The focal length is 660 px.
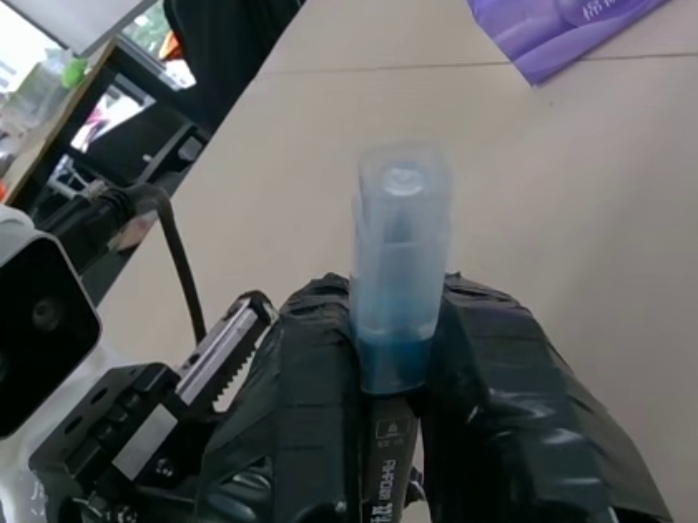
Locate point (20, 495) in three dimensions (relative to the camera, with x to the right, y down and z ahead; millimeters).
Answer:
(-87, 62, 170)

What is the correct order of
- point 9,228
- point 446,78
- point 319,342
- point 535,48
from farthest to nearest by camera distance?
point 446,78 → point 535,48 → point 9,228 → point 319,342

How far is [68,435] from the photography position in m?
0.171

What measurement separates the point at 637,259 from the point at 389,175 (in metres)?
0.194

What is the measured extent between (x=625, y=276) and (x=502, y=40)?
13.1 cm

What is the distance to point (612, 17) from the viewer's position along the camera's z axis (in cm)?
29.1

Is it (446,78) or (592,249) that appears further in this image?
(446,78)

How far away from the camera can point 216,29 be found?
36.25 inches

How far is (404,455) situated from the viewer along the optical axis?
84 millimetres

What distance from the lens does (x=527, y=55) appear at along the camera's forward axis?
0.309 meters

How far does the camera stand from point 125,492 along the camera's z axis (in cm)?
16.6

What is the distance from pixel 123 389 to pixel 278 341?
114 mm

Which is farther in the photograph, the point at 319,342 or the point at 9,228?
the point at 9,228

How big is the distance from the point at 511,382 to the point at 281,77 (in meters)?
0.594

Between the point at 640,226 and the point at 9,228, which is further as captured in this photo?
the point at 640,226

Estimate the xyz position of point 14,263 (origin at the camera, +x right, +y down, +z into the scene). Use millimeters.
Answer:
(-82, 0, 156)

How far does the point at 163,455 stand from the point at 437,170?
12.8 cm

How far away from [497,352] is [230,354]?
0.434 feet

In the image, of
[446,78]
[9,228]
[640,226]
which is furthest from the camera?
[446,78]

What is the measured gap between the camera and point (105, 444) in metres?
0.165

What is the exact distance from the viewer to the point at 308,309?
0.270 ft

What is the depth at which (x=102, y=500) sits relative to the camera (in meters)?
0.164

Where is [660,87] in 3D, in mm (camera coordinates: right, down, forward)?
(128, -72, 272)
